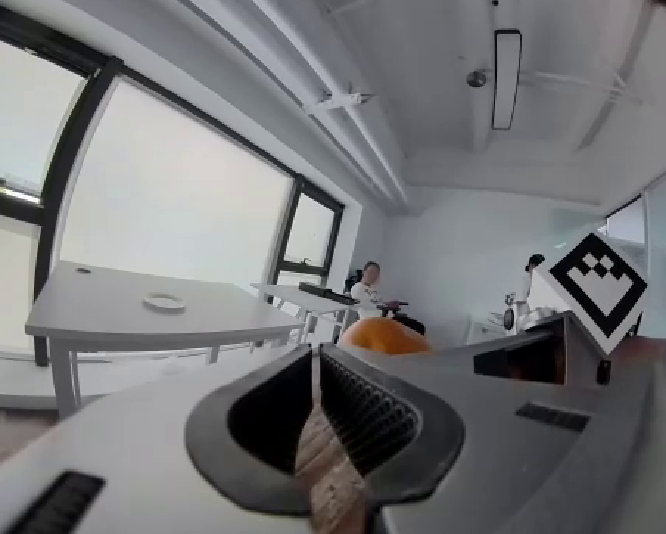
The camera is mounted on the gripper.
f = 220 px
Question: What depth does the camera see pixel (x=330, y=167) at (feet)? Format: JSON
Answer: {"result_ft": 6.3}

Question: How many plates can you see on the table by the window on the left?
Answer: Just one

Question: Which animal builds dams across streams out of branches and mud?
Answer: The beaver

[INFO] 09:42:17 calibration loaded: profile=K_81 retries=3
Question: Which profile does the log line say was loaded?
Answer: K_81

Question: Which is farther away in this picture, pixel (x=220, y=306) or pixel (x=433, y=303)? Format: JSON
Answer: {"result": "pixel (x=433, y=303)"}

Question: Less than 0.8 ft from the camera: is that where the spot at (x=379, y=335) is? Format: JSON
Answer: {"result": true}

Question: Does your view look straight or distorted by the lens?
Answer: Distorted, like a fisheye lens

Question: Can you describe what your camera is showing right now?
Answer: A wide-angle view of a bright white room with tables by the windows, a white plate, a seated person in the background, a rounded orange object, and dark gripper parts in the foreground.

